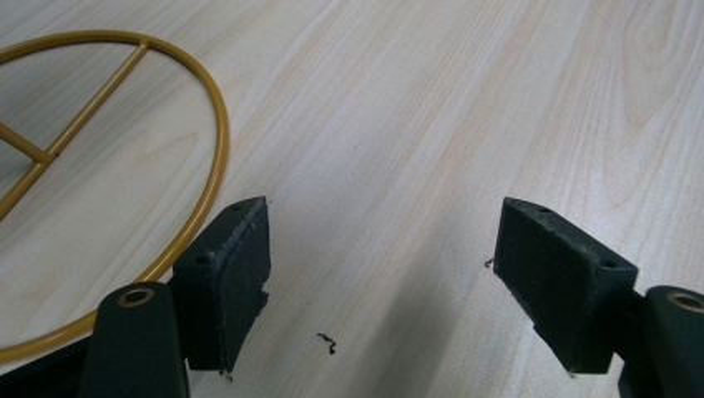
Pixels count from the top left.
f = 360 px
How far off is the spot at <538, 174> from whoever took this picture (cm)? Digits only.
14.9

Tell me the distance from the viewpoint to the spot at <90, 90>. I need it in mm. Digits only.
175

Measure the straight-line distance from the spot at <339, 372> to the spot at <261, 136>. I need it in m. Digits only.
0.101

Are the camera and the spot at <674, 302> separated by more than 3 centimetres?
yes

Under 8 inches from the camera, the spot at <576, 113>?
yes

